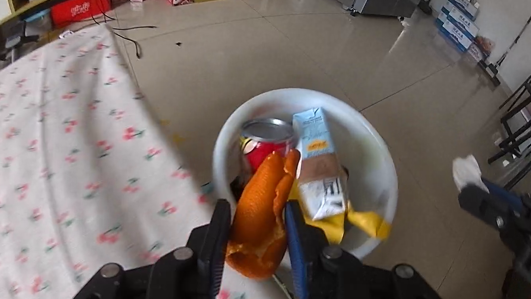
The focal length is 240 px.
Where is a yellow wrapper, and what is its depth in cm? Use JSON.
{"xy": [367, 224], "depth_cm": 19.8}
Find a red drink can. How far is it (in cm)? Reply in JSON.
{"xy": [264, 145], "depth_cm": 22.0}
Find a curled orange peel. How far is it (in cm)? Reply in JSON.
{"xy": [260, 214], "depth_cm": 10.8}
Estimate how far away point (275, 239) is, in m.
0.11
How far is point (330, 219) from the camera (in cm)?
21.3
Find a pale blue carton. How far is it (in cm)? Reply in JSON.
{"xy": [317, 159], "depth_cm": 20.7}
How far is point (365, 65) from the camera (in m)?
0.93
